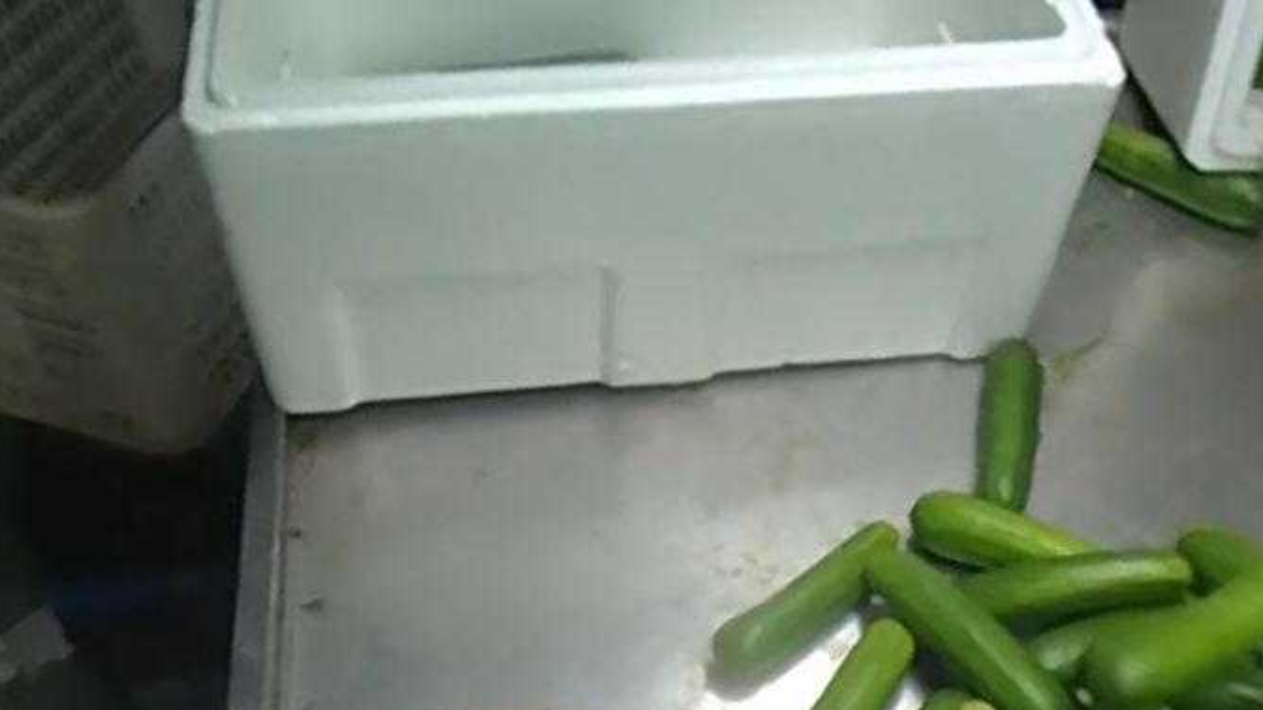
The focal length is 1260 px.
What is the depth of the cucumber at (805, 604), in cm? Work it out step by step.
Edges: (711, 674), (899, 542)
Physical size ≈ 11.7 cm
Size in pixels = √((899 − 711)² + (674 − 542)²) = 230 px
Depth = focal length × physical size / size in pixels = 1260 × 11.7 / 230 = 64.1 cm
